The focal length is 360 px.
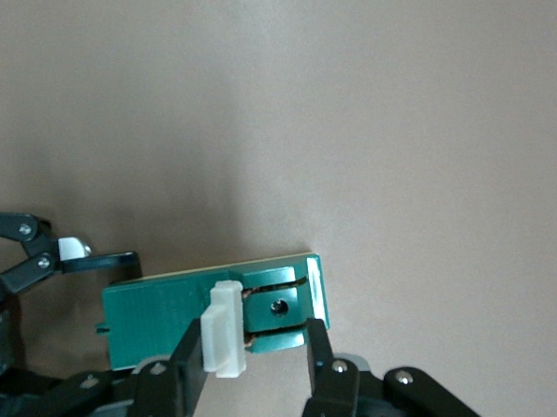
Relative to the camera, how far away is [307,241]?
0.23 metres

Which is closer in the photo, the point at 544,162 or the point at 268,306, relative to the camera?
the point at 268,306

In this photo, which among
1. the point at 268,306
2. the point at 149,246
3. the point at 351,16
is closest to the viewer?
the point at 268,306

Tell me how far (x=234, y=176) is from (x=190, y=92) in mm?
60

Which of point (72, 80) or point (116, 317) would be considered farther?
point (72, 80)

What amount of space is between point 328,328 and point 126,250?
12.9cm

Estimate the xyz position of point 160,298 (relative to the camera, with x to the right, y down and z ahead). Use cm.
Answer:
(-6.2, 4.8, 19.0)

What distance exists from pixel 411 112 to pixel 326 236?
10.2 cm

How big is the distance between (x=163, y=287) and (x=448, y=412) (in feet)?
0.47

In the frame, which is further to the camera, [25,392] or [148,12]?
[148,12]

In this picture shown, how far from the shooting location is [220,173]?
0.749 ft

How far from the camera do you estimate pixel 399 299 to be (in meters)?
0.23

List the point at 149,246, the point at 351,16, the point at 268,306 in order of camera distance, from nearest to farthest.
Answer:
the point at 268,306 → the point at 149,246 → the point at 351,16

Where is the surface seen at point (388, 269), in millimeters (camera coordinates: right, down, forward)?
(71, 40, 234)

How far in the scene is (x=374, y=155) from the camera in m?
0.24

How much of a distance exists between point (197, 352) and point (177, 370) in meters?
0.02

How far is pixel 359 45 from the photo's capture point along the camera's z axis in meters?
0.24

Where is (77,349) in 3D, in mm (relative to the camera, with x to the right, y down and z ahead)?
(-119, 83, 211)

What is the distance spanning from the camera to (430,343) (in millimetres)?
233

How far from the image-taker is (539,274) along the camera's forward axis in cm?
24.5

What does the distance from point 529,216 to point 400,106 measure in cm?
11.8

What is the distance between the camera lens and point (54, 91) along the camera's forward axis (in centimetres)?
22.2

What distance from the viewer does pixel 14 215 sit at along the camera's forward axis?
0.18 meters
